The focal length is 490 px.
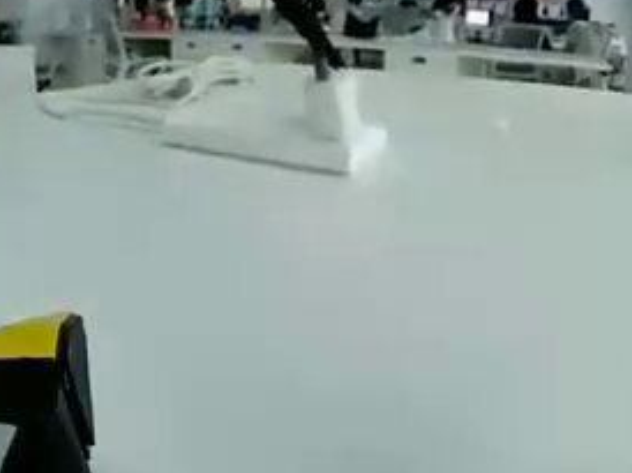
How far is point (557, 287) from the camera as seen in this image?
0.740ft

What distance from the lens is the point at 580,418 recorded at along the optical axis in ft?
0.47

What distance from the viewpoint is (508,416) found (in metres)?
0.15

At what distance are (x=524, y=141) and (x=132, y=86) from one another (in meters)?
0.67

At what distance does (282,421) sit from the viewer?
0.15 meters

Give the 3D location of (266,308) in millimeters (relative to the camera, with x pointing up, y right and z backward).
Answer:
(-32, -22, -216)

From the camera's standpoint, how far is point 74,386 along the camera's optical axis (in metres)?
0.09

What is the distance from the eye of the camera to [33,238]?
25.9 centimetres

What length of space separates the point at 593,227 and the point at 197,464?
0.28 m

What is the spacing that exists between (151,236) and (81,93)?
603 mm

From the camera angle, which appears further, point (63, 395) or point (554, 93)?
point (554, 93)

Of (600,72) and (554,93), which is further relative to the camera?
(600,72)

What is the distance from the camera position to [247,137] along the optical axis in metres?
0.41

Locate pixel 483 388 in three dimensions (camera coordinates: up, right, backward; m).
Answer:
(-0.058, 0.058, -0.165)

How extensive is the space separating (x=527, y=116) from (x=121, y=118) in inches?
22.32

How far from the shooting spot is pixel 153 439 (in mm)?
141

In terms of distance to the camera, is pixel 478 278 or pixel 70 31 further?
pixel 70 31

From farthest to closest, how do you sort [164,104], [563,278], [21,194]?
[164,104] > [21,194] > [563,278]

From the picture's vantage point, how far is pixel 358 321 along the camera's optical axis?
0.683 feet

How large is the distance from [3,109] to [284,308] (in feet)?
2.03

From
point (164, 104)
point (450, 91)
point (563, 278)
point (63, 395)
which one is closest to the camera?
point (63, 395)

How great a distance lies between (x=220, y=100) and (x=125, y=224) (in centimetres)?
47.1

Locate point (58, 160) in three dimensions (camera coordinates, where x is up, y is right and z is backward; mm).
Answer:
(56, -237, -402)
